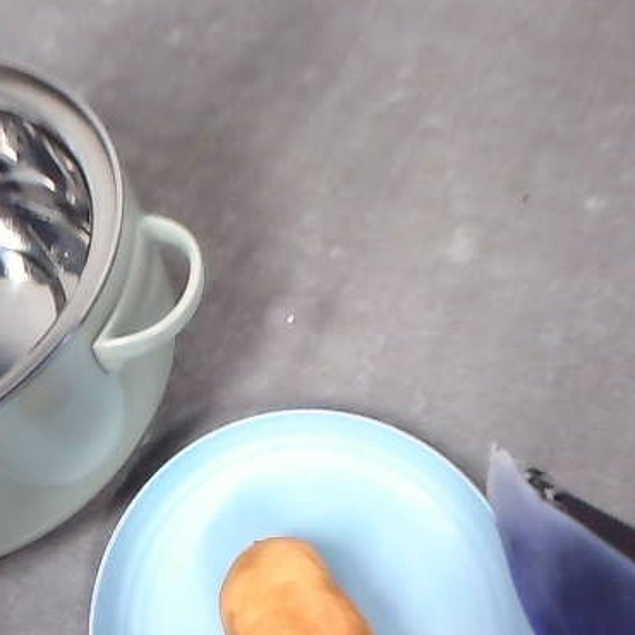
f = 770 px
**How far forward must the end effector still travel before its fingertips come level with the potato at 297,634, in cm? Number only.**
13.3

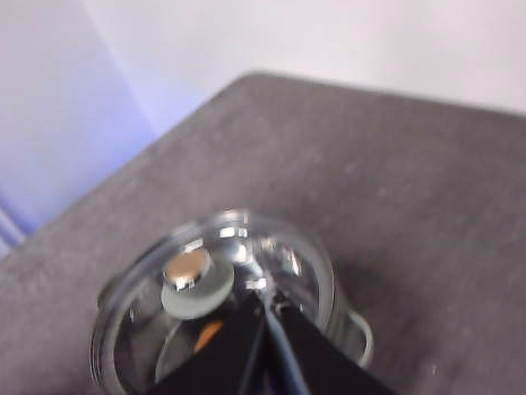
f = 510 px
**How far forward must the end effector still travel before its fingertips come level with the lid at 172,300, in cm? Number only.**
26.9

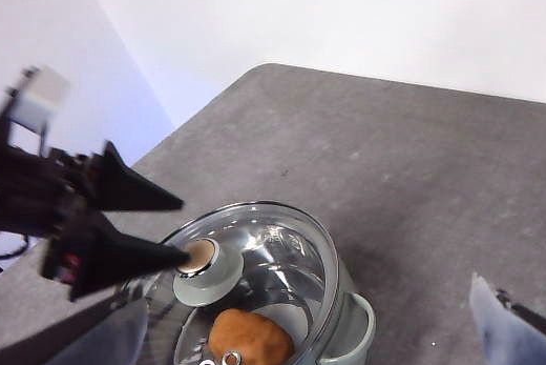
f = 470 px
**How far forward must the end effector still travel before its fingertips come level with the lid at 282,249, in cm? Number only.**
36.6

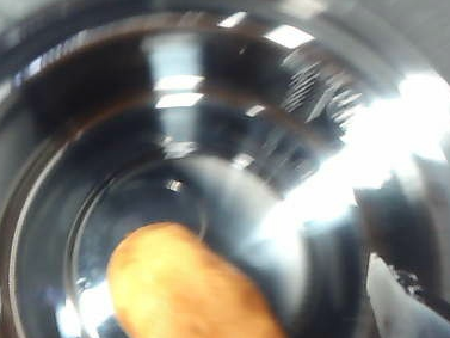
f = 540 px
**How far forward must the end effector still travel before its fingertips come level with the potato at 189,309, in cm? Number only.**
7.2

